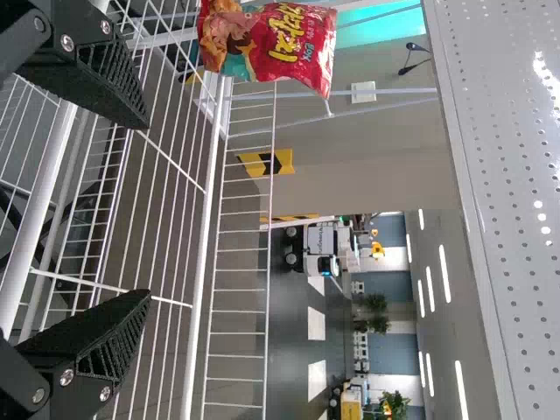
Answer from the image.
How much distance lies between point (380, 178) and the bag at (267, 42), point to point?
The distance is about 139.7 centimeters.
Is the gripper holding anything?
No, the black gripper fingers are open with nothing between them.
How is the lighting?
The scene is lit well enough to see, with bright ceiling lights and glare on the white panel at the right.
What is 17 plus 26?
17 plus 26 is 43.
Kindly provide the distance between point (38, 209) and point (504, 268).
It's about 44.9 centimeters.
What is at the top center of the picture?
A red snack bag
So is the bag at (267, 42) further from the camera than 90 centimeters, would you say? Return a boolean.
false
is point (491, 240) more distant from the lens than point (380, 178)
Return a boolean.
false
